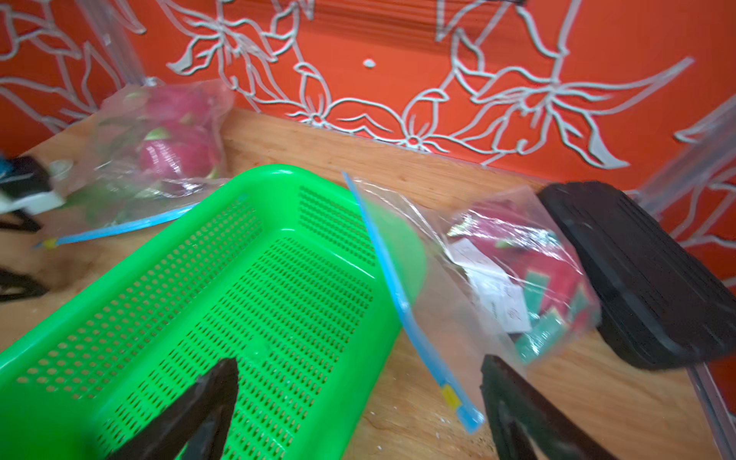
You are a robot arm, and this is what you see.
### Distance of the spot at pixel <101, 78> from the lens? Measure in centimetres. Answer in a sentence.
The spot at pixel <101, 78> sits 62.8 cm from the camera.

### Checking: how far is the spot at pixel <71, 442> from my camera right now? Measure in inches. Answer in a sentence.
The depth of the spot at pixel <71, 442> is 9.7 in.

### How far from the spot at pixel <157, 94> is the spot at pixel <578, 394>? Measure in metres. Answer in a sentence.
The segment joining the spot at pixel <578, 394> and the spot at pixel <157, 94> has a length of 0.788 m.

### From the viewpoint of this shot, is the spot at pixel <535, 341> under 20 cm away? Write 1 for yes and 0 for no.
0

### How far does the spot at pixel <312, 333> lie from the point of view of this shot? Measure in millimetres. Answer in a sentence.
The distance from the camera to the spot at pixel <312, 333> is 319 mm.

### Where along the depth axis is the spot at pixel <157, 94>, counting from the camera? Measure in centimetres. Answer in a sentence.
The z-distance from the camera to the spot at pixel <157, 94> is 49.1 cm.

